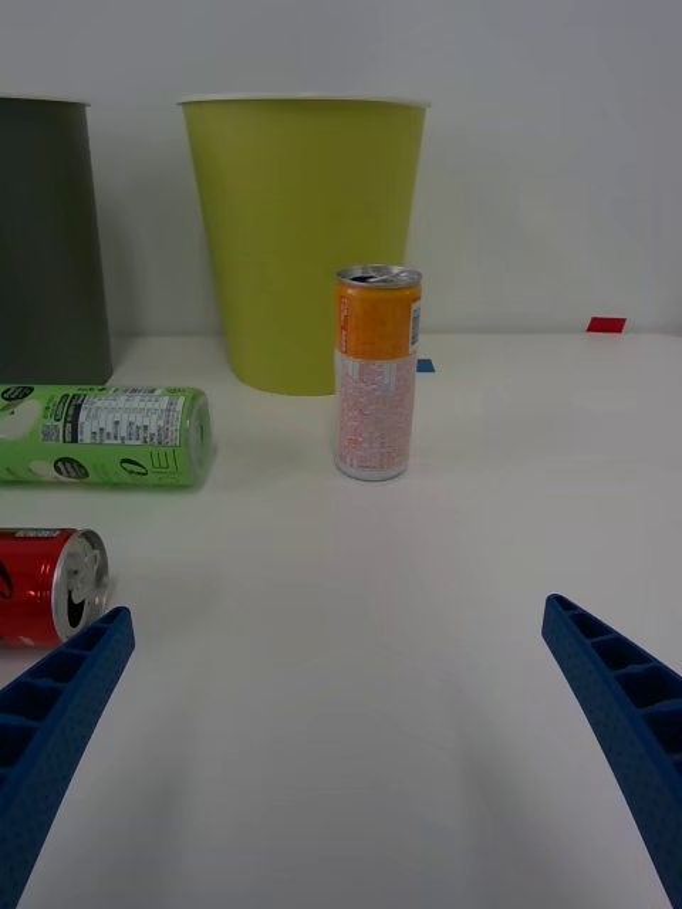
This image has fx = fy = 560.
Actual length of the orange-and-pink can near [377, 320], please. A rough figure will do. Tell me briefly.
around 0.14m

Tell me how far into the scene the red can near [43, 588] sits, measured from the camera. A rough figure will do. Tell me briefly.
Somewhere near 0.23m.

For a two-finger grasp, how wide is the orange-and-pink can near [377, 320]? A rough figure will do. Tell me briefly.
Probably around 0.05m.

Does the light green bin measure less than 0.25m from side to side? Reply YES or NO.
YES.

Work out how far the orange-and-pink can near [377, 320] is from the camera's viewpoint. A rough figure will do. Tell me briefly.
About 0.32m from the camera.

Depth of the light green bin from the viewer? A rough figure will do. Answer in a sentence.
The camera is 0.41m from the light green bin.

